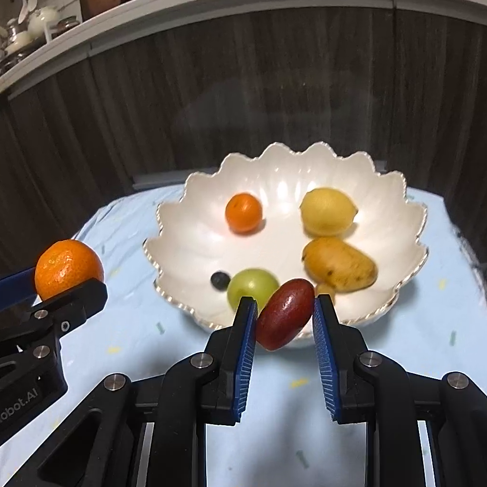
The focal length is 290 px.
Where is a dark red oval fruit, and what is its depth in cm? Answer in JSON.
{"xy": [286, 314], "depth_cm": 11.2}
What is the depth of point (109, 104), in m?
0.505
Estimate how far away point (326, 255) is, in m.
0.274
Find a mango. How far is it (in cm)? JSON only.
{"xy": [339, 264], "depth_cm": 26.6}
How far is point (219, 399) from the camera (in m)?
0.063
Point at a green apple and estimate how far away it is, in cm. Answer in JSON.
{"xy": [253, 286], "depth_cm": 24.3}
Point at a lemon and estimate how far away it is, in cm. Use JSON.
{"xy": [328, 212], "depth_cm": 31.0}
